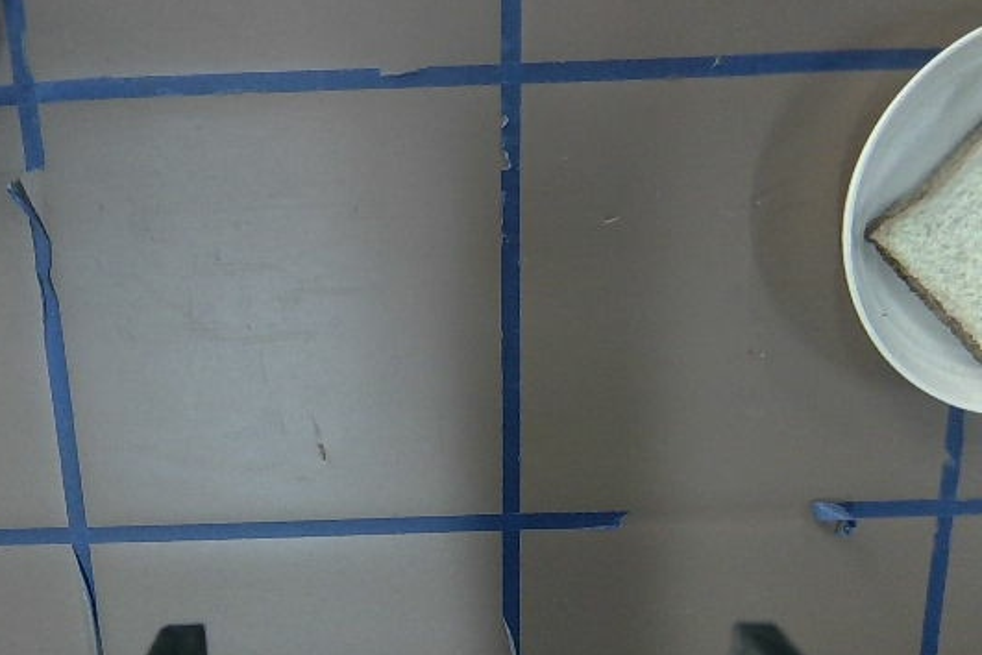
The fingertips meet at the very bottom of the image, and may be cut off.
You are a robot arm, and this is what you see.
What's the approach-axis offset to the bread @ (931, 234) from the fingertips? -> 271mm
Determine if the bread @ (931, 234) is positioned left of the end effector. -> no
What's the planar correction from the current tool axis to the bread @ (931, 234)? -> right: 248mm, then up: 79mm
